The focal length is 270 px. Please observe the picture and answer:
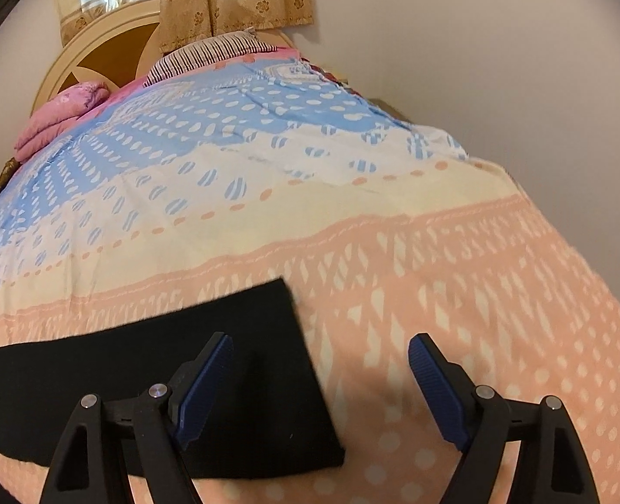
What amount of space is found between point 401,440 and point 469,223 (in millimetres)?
177

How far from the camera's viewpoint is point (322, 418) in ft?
0.380

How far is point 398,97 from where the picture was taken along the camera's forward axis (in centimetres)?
141.0

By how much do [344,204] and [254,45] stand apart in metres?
1.204

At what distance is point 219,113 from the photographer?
0.456 metres

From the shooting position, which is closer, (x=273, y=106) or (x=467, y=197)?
(x=467, y=197)

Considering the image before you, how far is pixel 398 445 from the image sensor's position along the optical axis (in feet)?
0.328

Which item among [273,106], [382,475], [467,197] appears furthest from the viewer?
[273,106]

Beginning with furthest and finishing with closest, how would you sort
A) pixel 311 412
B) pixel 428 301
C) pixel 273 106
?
pixel 273 106 > pixel 428 301 > pixel 311 412

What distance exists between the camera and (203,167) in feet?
1.050

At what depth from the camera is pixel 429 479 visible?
0.273ft

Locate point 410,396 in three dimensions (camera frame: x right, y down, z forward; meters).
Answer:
(0.052, 0.074, 0.117)

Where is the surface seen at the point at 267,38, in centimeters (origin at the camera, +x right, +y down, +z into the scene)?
(-23.0, -110.6, 104.5)

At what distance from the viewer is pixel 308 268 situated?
18.9cm

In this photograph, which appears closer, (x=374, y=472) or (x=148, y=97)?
(x=374, y=472)

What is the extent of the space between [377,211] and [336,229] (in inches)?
1.56

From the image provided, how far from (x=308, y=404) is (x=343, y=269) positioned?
0.094m

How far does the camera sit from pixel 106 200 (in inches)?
12.37

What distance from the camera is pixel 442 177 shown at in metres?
0.245

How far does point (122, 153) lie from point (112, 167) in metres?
0.051

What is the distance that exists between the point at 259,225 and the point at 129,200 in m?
0.223

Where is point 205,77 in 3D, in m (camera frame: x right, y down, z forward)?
(-0.355, -0.590, 0.714)

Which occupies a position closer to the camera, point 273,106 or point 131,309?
point 131,309
